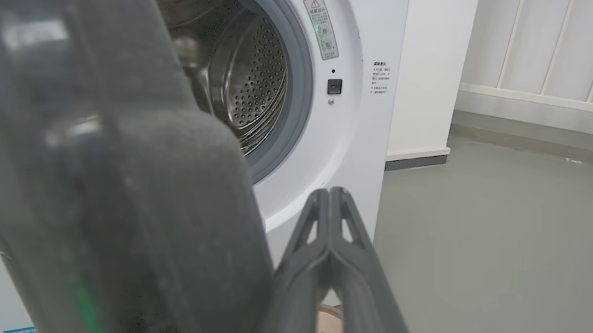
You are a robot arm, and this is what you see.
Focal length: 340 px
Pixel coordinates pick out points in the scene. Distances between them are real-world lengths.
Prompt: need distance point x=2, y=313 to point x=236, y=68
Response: 62.2 centimeters.

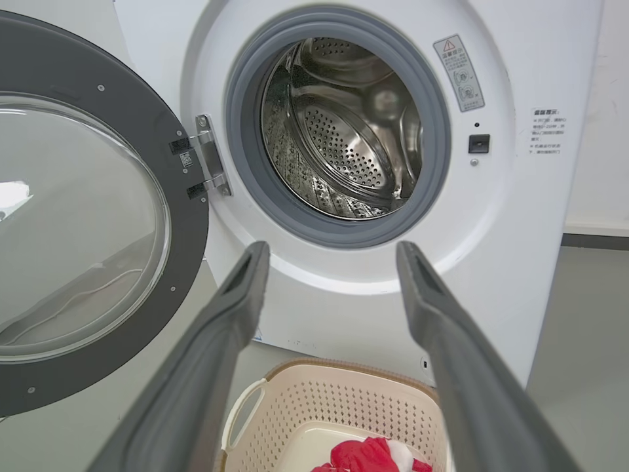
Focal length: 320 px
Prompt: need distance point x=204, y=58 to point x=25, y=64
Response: 21.3 centimeters.

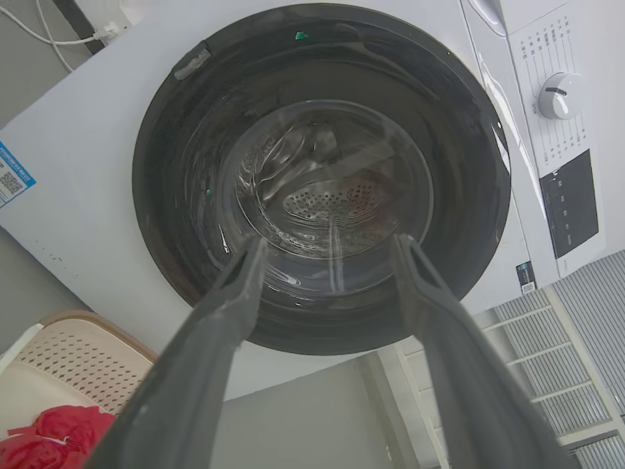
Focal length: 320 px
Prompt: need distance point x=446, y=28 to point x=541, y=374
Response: 199.9 centimeters.

